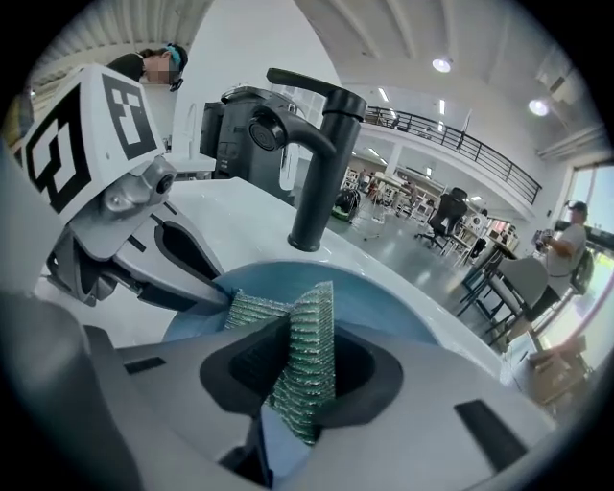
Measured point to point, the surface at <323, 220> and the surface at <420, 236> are 3.37 metres apart.
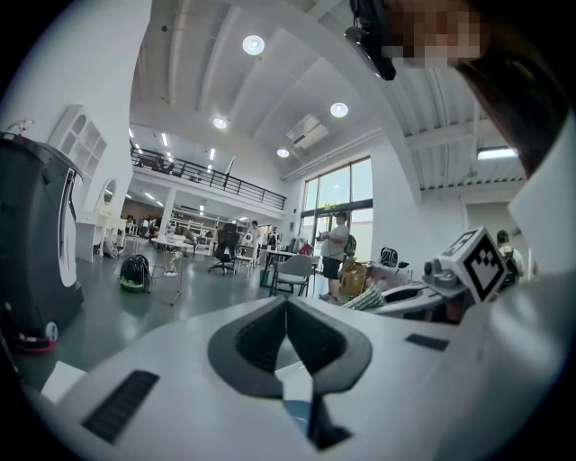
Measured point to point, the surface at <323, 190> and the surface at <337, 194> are 0.78 metres apart.
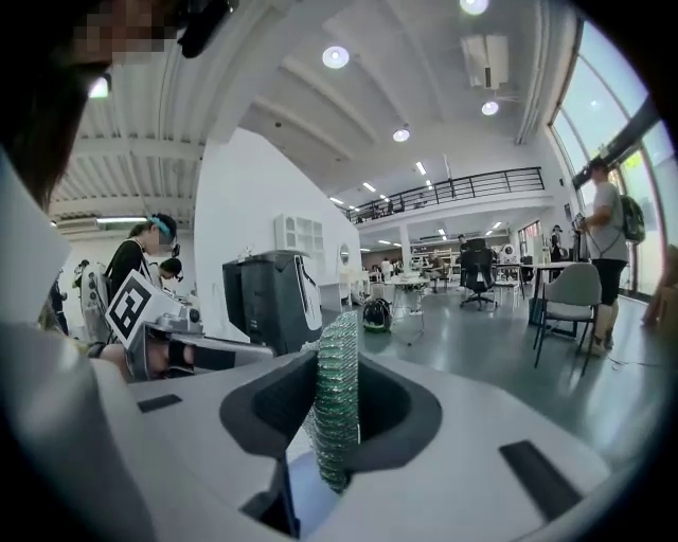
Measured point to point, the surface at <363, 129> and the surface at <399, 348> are 6.40 metres apart.
